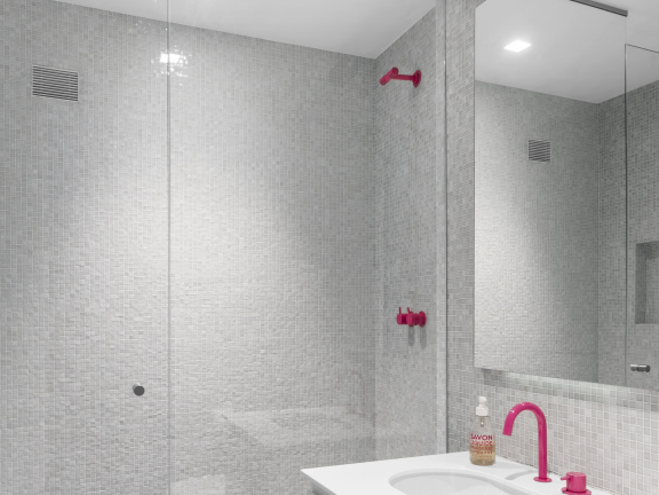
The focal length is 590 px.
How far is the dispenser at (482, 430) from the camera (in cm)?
157.4
